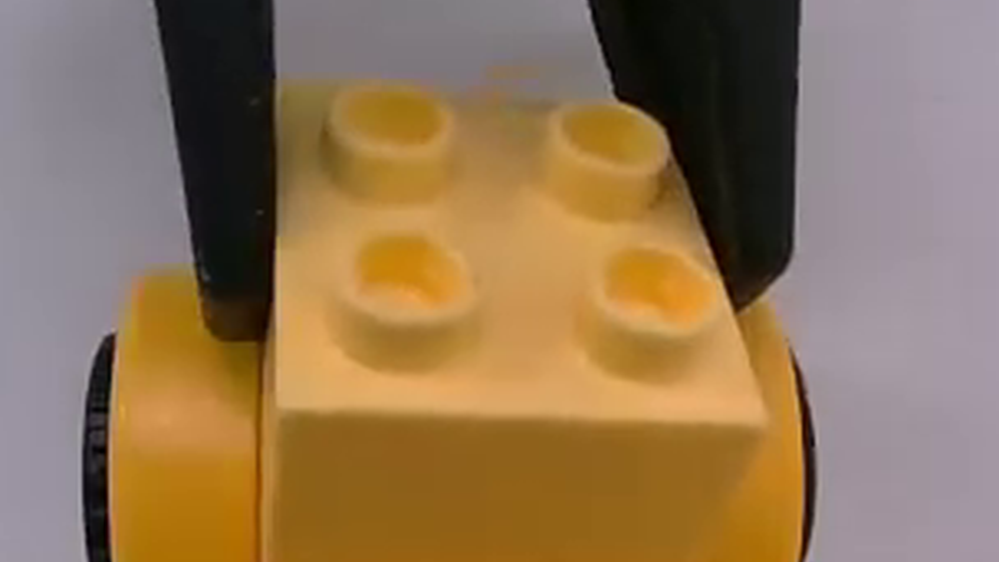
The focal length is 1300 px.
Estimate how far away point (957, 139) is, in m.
0.182
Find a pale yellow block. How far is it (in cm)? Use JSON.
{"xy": [504, 379], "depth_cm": 8.4}
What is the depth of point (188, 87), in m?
0.086
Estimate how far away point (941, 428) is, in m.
0.145
